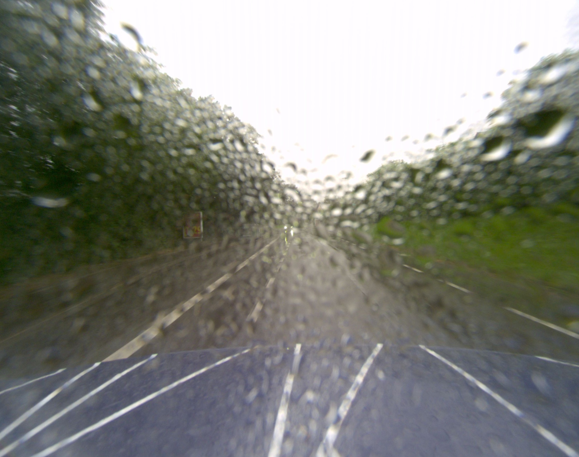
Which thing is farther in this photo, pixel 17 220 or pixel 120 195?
pixel 120 195

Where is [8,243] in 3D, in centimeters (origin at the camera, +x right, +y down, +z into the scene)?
(-687, 37, 622)

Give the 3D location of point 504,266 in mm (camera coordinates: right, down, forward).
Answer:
(5522, 966, 5935)

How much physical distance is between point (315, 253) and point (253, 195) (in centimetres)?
1260

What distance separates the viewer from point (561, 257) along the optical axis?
514cm

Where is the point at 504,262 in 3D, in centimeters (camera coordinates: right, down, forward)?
(558, 88, 600)

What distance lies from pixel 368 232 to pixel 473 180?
30.8 ft

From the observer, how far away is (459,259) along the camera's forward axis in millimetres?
7154

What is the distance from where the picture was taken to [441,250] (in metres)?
8.66

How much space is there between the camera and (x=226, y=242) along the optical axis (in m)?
20.8

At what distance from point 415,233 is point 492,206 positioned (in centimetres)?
368

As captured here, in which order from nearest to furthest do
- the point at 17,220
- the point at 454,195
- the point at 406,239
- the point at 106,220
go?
the point at 17,220, the point at 106,220, the point at 454,195, the point at 406,239

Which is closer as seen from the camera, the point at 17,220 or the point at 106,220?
the point at 17,220

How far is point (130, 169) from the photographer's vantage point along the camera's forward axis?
8.32 meters

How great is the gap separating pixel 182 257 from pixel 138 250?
190cm

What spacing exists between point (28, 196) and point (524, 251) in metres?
13.0

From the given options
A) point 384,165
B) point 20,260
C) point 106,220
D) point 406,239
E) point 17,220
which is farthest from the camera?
point 384,165

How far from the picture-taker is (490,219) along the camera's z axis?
8.40 metres

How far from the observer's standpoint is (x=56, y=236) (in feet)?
25.2

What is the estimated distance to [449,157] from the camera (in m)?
10.7

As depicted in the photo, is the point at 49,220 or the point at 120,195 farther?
the point at 120,195

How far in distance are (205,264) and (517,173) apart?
12139mm

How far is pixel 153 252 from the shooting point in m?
12.2
